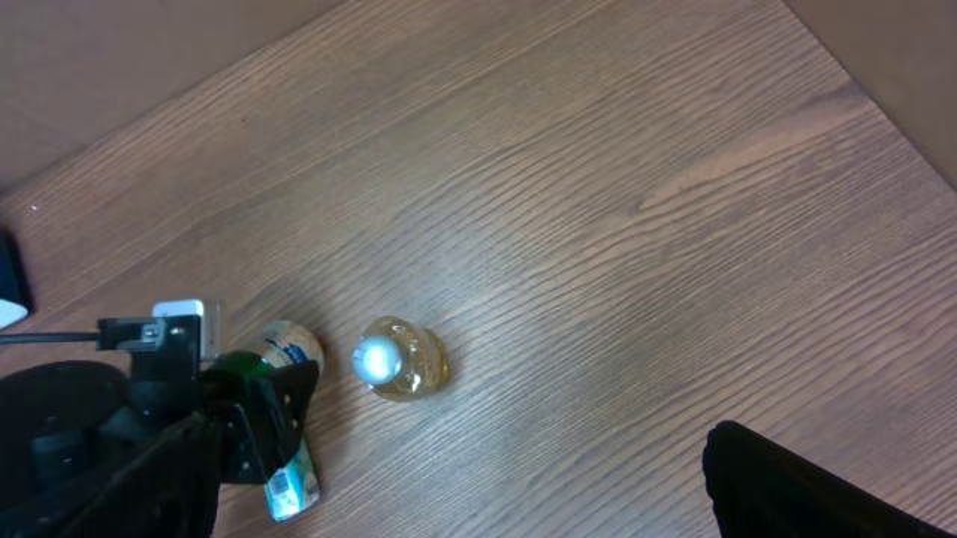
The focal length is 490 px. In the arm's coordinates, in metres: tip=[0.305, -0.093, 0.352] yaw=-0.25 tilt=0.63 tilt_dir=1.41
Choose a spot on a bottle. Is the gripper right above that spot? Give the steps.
Bottle: at (399, 360)
Spot straight below the gripper: (500, 382)
Offset right in the picture ≈ -0.075 m
Offset up in the picture ≈ 0.019 m
Picture right, in the arm's axes = (cos(yaw), sin(yaw)) = (cos(-0.25), sin(-0.25)) = (0.969, -0.247)
Picture up, in the arm's axes = (-sin(yaw), cos(yaw)) = (0.247, 0.969)
Move = offset right × picture right + offset up × picture up = -0.075 × (0.969, -0.247) + 0.019 × (0.247, 0.969) = (-0.068, 0.037) m
Target = tip + move = (0.305, -0.093) + (-0.068, 0.037) = (0.237, -0.056) m
Length of the move = √((-0.068)² + 0.037²) = 0.077 m
Lined up (within 0.02 m)? 0.077 ≥ 0.02, so no
